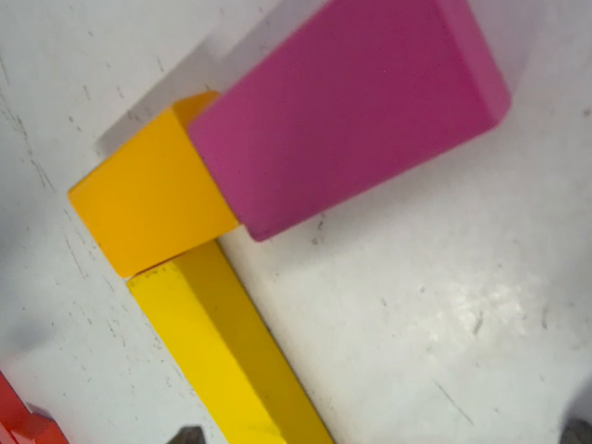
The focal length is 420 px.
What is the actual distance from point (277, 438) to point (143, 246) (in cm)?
6.5

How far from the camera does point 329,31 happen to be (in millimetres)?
67

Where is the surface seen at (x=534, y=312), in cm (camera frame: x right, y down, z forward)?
(5.0, 1.8, 8.1)

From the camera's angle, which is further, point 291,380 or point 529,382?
point 291,380

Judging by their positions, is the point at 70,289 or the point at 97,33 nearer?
the point at 97,33

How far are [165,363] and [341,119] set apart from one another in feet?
0.483

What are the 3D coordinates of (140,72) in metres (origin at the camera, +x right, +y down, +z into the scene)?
(-0.040, -0.037, 0.121)

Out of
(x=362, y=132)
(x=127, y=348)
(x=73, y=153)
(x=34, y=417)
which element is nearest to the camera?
(x=362, y=132)

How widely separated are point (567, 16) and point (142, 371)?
0.659 feet

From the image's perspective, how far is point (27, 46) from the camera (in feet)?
0.479

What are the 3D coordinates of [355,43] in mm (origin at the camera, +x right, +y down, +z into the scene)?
(10, -26, 65)

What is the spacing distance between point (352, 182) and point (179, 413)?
0.527ft

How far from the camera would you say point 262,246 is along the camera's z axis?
0.122 metres

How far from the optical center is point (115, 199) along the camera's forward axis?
0.125 metres

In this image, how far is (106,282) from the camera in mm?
186

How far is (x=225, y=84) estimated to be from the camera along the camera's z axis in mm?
105

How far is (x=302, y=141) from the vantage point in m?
0.079

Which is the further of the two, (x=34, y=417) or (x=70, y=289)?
(x=34, y=417)

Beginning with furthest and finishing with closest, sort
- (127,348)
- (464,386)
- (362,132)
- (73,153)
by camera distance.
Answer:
1. (127,348)
2. (73,153)
3. (464,386)
4. (362,132)

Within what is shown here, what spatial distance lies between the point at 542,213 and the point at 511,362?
1.43 inches

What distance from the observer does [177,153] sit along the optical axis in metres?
0.102

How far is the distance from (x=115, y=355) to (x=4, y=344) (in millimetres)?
129

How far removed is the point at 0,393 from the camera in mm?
328
